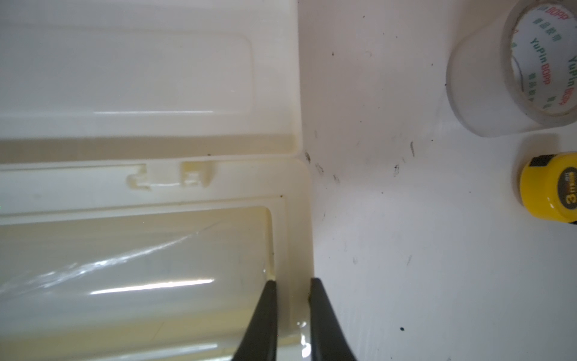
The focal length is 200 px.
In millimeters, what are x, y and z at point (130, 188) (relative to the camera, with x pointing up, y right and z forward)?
(-4, -61, 77)

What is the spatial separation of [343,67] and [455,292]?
0.23 meters

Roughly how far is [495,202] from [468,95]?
0.10 meters

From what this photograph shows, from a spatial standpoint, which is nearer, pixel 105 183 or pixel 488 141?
pixel 105 183

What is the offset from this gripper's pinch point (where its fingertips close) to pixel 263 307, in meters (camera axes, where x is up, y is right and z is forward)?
(0.008, -0.010, -0.024)

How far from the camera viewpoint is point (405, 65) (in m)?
0.19

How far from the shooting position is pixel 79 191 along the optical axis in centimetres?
7.3

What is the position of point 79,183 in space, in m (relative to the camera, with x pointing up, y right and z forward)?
(-0.002, -0.076, 0.073)

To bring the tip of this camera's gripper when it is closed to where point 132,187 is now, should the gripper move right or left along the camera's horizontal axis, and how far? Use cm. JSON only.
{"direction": "left", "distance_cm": 6.1}

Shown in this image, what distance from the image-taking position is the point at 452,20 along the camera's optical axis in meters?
0.19

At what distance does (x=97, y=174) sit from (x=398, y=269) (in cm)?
22.1

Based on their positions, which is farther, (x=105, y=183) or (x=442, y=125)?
(x=442, y=125)

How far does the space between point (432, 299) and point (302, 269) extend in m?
0.18

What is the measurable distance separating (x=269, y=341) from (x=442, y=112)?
0.742 ft

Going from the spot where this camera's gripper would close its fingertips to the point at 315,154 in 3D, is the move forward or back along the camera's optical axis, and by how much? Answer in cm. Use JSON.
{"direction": "forward", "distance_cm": 8.1}

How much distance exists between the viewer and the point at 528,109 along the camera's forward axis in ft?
0.50

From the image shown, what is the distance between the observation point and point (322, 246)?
17.8cm

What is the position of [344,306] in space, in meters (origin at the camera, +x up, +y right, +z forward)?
(-0.107, 0.048, 0.181)

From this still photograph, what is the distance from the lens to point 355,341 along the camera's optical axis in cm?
18.2

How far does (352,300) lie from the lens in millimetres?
182

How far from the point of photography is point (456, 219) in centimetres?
19.6

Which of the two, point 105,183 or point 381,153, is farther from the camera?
point 381,153

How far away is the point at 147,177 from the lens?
3.07 inches

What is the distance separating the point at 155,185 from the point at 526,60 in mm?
317

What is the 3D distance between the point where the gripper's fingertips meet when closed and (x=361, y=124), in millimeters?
144
